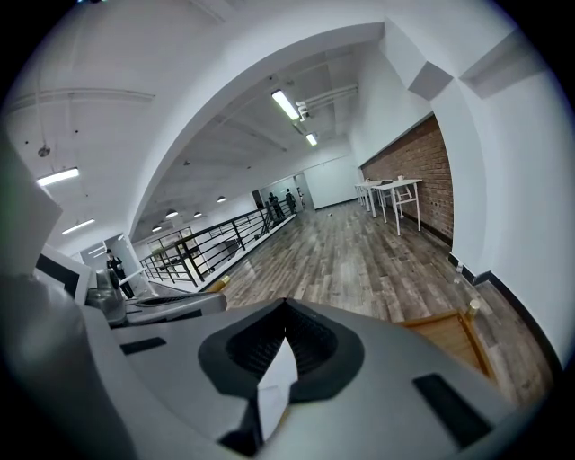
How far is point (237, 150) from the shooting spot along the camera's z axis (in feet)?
13.739

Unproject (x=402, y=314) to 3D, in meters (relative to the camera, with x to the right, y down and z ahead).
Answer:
(0.852, 0.579, 0.726)

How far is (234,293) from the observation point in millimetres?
1868

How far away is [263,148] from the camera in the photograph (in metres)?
4.814

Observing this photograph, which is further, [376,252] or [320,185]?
[320,185]

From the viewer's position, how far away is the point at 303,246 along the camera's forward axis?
2768 mm

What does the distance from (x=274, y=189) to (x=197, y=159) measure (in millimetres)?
3231

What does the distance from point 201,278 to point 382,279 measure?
2.877 metres

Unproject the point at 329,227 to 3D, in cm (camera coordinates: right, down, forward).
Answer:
(112.0, -17.6, 336.0)

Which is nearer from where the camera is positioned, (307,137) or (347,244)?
(347,244)

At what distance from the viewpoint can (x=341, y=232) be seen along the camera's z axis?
2.754 metres

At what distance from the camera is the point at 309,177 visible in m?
5.430

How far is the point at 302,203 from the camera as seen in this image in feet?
18.250

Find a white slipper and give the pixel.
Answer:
(274, 389)

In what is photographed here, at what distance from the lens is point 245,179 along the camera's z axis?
579.9 cm

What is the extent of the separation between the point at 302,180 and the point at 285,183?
742 millimetres

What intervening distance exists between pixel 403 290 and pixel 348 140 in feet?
19.013
